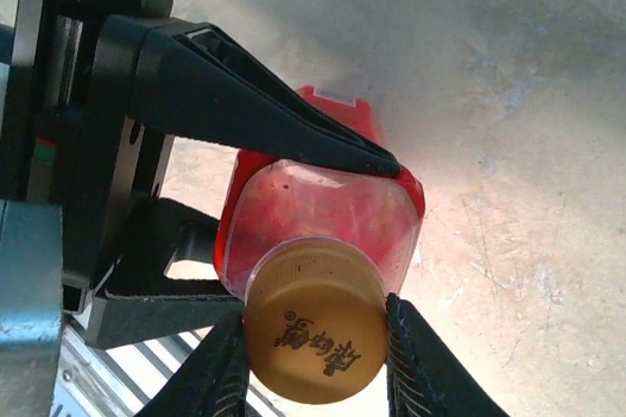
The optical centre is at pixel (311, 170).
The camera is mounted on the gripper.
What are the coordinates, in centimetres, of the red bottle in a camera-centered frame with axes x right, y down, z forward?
(0.1, 1.5, 9.9)

